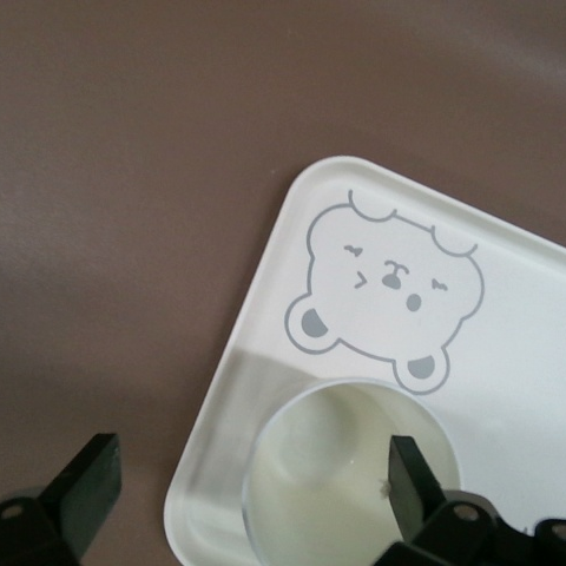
Prompt: How distant is the tray near x=524, y=341 from the gripper fingertips? Report lengths in centimetres. Digits only.
Response: 17

Prompt: Work out how far the gripper fingertips are from the white cup near x=317, y=509. Report lengths in centimetres. Digits only.
Response: 7

